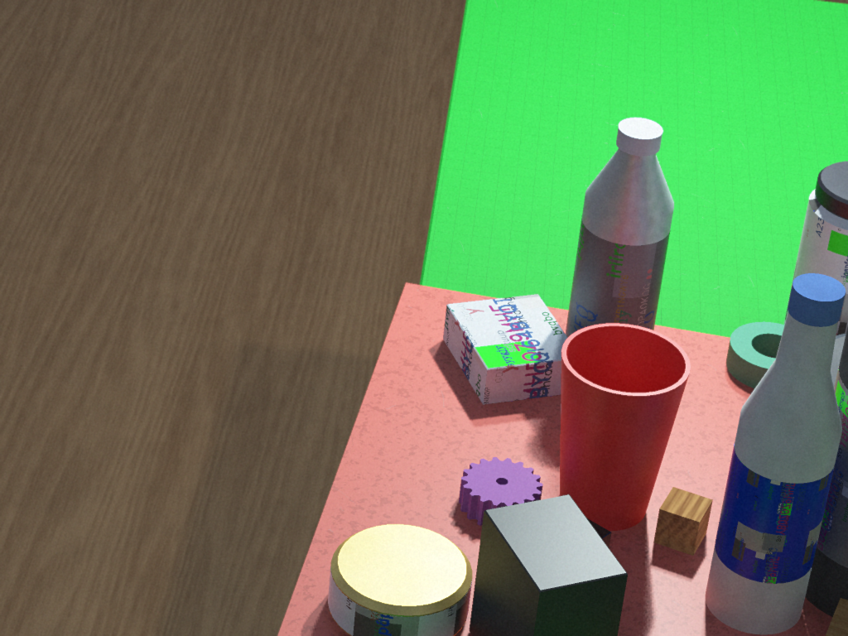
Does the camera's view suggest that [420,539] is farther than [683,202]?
No

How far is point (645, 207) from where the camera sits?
5.211 ft

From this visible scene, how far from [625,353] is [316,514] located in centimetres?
127.4

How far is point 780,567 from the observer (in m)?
1.406

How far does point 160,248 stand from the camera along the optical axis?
10.527 feet

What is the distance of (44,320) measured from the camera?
119.43 inches

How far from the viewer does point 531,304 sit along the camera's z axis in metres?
1.672

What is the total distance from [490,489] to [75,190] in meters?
1.915

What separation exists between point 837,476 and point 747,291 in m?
0.381

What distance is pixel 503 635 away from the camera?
1362 mm

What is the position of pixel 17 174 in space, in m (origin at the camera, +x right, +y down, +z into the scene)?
(-0.576, -0.204, 3.343)

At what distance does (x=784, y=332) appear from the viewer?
1.349m

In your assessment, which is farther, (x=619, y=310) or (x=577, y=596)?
(x=619, y=310)

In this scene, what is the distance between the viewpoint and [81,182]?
3339 mm

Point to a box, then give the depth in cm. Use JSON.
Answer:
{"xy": [507, 347], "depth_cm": 162.2}

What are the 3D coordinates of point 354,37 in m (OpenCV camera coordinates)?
(-0.112, -0.453, 3.805)

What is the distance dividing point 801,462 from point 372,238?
6.390ft

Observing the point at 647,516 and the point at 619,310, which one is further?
the point at 619,310
